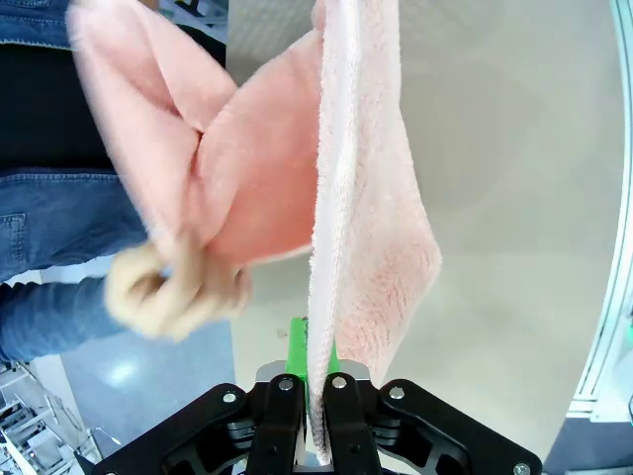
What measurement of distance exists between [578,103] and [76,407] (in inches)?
162.68

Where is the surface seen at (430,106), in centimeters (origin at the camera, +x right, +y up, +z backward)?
(15.2, 17.9, -43.1)

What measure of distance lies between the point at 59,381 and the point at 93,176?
374.1cm

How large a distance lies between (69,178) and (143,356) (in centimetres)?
216.9

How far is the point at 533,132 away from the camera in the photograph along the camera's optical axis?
1.274 ft

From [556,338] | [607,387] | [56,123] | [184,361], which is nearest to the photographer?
[56,123]

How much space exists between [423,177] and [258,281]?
30.6cm

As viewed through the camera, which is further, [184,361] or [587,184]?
[184,361]

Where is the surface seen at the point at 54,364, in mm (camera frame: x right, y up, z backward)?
(-2594, -1211, -2768)

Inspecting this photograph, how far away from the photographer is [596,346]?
52.3 cm

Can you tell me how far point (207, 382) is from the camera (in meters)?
1.933

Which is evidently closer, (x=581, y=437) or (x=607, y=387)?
(x=607, y=387)

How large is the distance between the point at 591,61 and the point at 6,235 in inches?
28.28

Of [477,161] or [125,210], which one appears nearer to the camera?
[125,210]

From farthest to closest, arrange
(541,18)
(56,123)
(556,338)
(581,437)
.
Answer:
1. (581,437)
2. (556,338)
3. (541,18)
4. (56,123)

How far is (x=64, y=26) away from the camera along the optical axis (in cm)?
25.9

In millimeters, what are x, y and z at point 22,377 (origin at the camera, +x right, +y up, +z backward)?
(-3795, -1741, -3292)

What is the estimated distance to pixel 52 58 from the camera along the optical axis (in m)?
0.260

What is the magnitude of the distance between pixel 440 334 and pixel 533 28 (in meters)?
0.454

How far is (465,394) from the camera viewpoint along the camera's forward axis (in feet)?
1.618

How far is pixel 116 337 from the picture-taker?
220.2cm

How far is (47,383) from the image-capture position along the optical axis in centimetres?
299.1

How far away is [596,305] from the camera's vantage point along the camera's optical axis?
1.292ft
